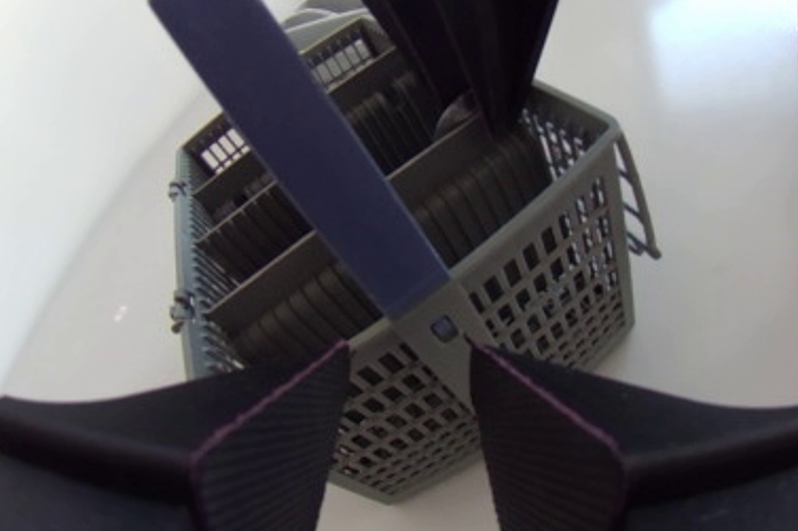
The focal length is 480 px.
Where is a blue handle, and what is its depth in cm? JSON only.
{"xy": [227, 34], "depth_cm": 7.6}
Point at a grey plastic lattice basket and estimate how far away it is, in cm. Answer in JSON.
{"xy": [515, 225], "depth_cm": 13.0}
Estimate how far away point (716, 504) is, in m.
0.037
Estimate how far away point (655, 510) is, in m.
0.039
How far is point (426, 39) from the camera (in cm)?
15.6
